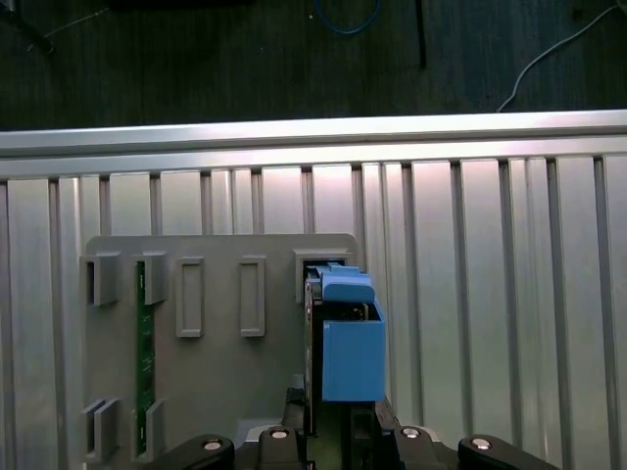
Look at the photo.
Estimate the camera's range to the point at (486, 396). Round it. 31 cm
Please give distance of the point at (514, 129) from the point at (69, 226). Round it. 36 cm
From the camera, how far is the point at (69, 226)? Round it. 30 cm
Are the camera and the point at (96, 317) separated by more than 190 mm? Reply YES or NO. YES
